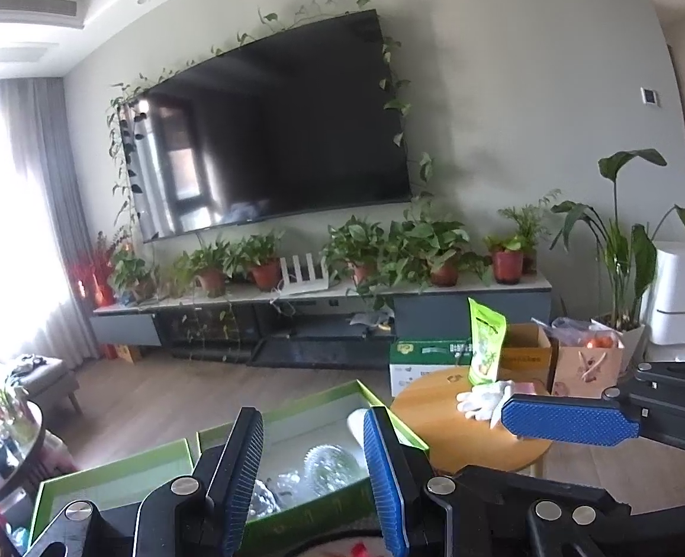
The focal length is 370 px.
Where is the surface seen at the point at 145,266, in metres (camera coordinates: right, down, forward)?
(-1.221, -0.099, 2.049)

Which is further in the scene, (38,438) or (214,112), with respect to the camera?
(214,112)

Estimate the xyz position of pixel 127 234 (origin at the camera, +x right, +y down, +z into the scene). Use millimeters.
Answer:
(-1408, -325, 2109)

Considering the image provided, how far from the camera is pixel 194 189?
1.861 m

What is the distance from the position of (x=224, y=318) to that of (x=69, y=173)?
5.974ft

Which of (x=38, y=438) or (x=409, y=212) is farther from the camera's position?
(x=409, y=212)

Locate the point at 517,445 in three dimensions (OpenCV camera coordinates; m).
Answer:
(0.341, 0.305, 0.587)

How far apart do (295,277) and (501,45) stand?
1.501 meters

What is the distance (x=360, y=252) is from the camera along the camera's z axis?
1.537 meters

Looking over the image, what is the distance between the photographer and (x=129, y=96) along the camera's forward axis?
68.89 inches

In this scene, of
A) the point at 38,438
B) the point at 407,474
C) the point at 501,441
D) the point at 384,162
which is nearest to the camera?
the point at 407,474

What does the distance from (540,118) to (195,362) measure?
7.368 feet

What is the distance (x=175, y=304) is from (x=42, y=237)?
1329 mm

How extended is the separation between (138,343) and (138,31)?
81.67 inches

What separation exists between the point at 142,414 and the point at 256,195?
1251 mm

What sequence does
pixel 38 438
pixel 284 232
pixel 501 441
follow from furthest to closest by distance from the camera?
pixel 284 232 → pixel 38 438 → pixel 501 441

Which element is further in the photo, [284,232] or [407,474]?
[284,232]

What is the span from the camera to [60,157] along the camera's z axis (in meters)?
2.041

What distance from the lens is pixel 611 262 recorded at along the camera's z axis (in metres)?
1.172

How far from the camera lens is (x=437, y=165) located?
154.0 cm

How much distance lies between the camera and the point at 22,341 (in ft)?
5.776

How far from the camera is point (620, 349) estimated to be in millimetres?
1082

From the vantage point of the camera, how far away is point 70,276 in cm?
207.9
